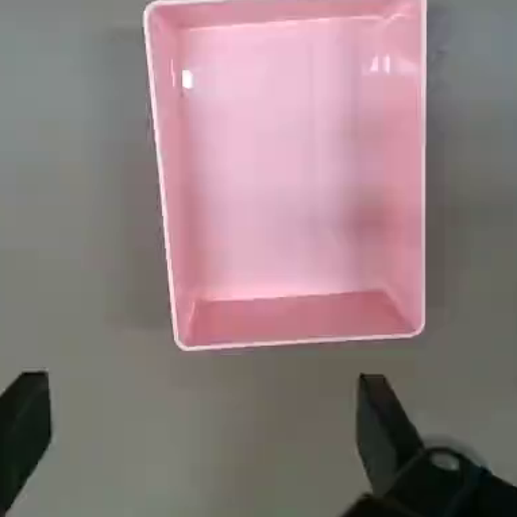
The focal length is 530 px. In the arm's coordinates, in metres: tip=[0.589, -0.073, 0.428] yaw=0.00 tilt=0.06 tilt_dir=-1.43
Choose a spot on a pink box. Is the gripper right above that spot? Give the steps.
Pink box: at (288, 96)
Going straight down, the gripper lands at: (230, 188)
Error right in the picture ~ 0.062 m
Error up in the picture ~ 0.098 m
Picture right, in the arm's axes = (cos(yaw), sin(yaw)) = (cos(0.00), sin(0.00)) = (1.000, 0.000)
Picture up, in the arm's axes = (-sin(yaw), cos(yaw)) = (0.000, 1.000)
Move = error right * picture right + error up * picture up = 0.062 * (1.000, 0.000) + 0.098 * (0.000, 1.000) = (0.062, 0.098) m
Target = tip + move = (0.589, -0.073) + (0.062, 0.098) = (0.651, 0.025) m
Distance to move = sqrt(0.062**2 + 0.098**2) = 0.116 m
Lined up (within 0.02 m)? 0.116 >= 0.02, so no
